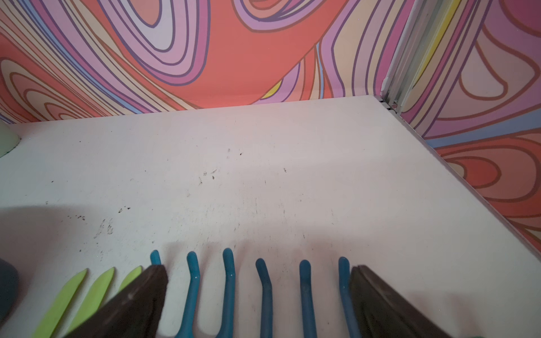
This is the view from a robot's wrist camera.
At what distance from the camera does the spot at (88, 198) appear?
About 240 millimetres
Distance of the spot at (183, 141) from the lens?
About 317 millimetres
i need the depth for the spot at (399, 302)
About 72 millimetres
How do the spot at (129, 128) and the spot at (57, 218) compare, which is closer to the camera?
The spot at (57, 218)
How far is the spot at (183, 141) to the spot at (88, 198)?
About 140 millimetres
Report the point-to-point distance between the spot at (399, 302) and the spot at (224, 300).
About 129 millimetres
